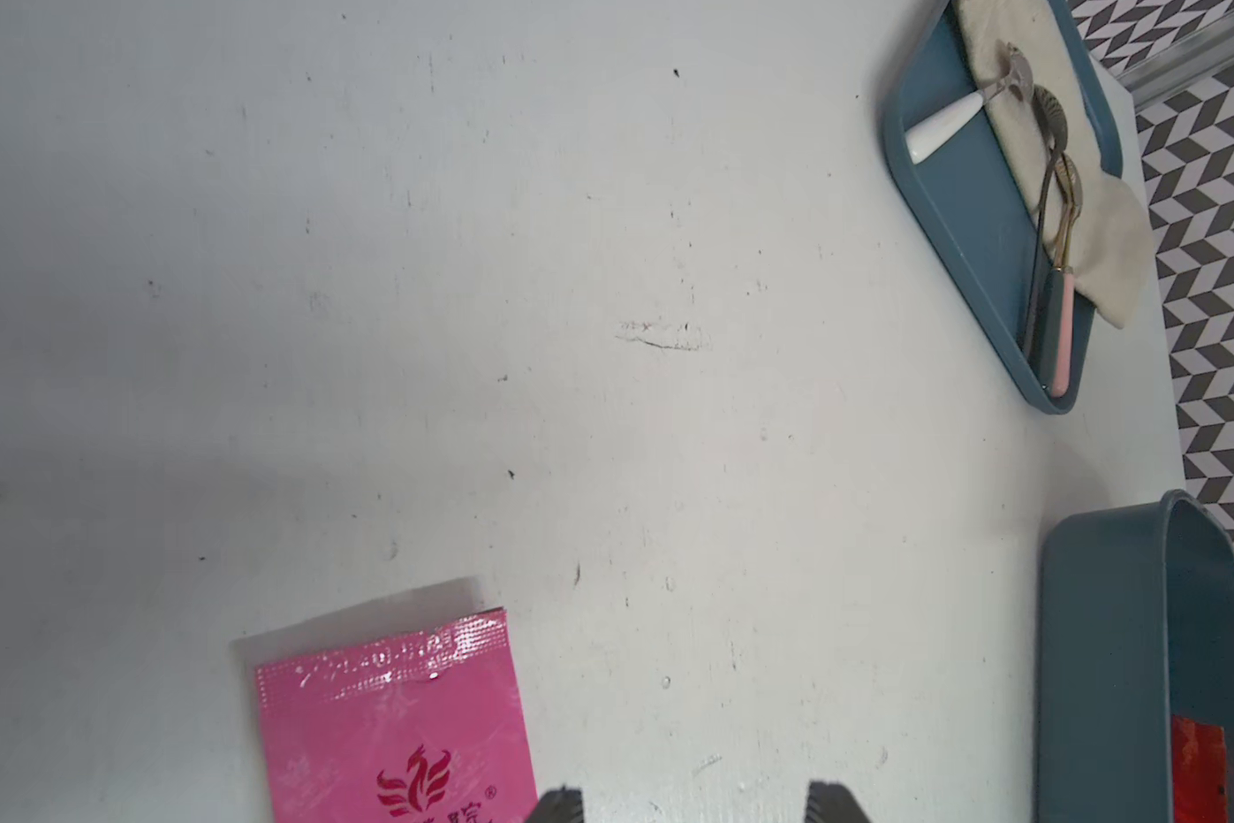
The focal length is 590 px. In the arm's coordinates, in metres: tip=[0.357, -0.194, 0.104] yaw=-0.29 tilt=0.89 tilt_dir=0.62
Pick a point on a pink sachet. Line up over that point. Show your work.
Pink sachet: pixel (396, 742)
Going straight down, the gripper lands at: (464, 698)
Error right in the picture ≈ -0.017 m
Error up in the picture ≈ -0.007 m
Picture right, in the arm's axes = (cos(yaw), sin(yaw)) = (cos(-0.29), sin(-0.29)) = (0.958, -0.286)
Picture up, in the arm's axes = (-sin(yaw), cos(yaw)) = (0.286, 0.958)
Move = error right × picture right + error up × picture up = -0.017 × (0.958, -0.286) + (-0.007) × (0.286, 0.958) = (-0.018, -0.002) m
Goal = tip + move = (0.357, -0.194) + (-0.018, -0.002) = (0.339, -0.196) m
Length of the move = √((-0.018)² + (-0.002)²) = 0.018 m
Lined up before the move (within 0.02 m)? 0.018 < 0.02, so yes
